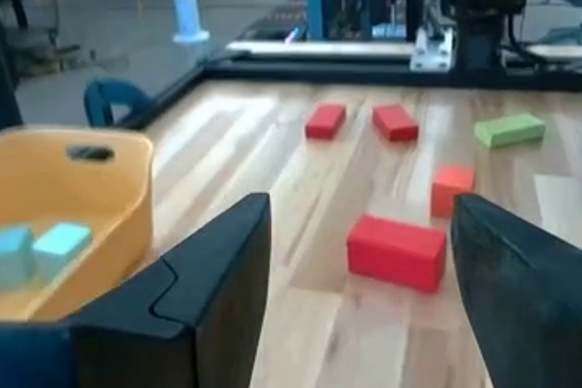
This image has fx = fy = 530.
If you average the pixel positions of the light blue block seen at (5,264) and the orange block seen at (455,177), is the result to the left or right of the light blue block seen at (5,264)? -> Right
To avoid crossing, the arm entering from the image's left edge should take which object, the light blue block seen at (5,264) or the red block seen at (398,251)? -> The light blue block
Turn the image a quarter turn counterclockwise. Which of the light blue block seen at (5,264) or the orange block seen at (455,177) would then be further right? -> The light blue block
